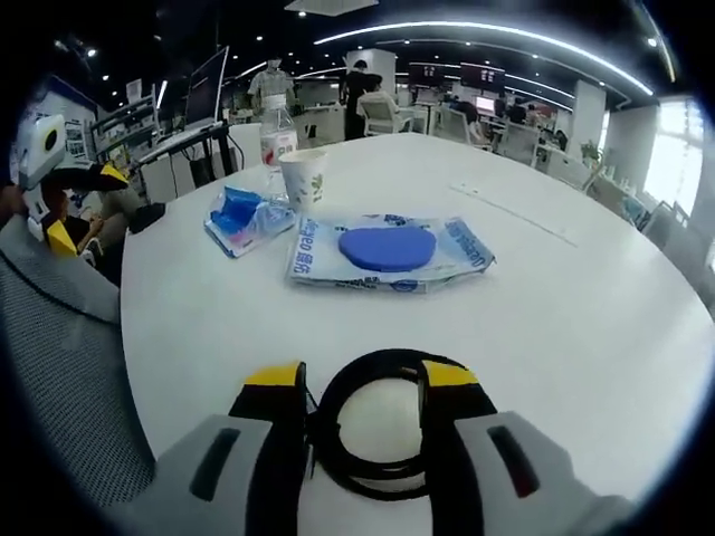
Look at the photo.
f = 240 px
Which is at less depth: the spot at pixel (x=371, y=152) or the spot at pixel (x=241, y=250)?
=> the spot at pixel (x=241, y=250)
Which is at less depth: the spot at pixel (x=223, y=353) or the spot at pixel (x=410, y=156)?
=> the spot at pixel (x=223, y=353)
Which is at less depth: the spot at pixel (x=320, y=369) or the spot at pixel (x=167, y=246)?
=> the spot at pixel (x=320, y=369)
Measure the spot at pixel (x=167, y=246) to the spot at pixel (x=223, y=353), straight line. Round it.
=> 25 cm
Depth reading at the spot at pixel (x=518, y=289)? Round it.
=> 22 cm
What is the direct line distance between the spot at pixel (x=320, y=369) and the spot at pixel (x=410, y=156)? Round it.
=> 61 cm
